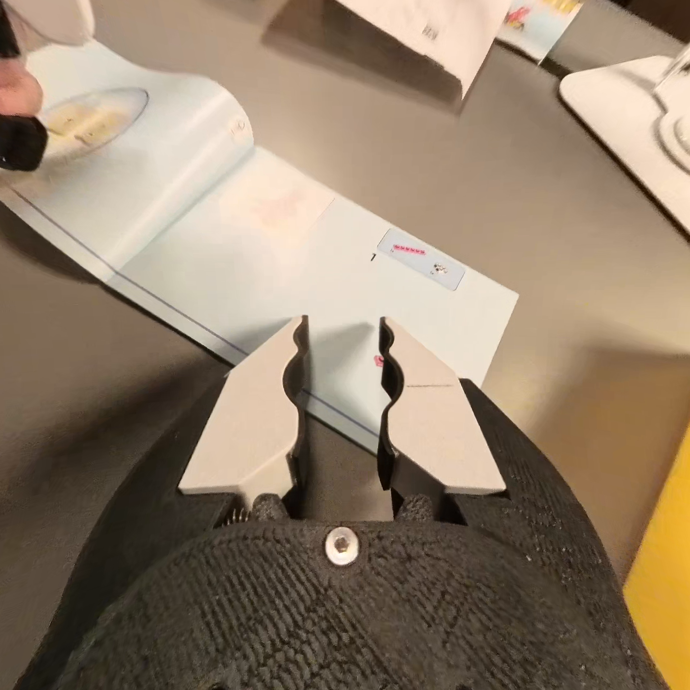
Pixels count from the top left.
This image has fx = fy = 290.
As far as I can tell, point <583, 165> is 224 mm from the camera.
The image puts point <573, 77> at a depth of 254 mm.
From point <122, 143> to point <75, 151> it is 27 mm.
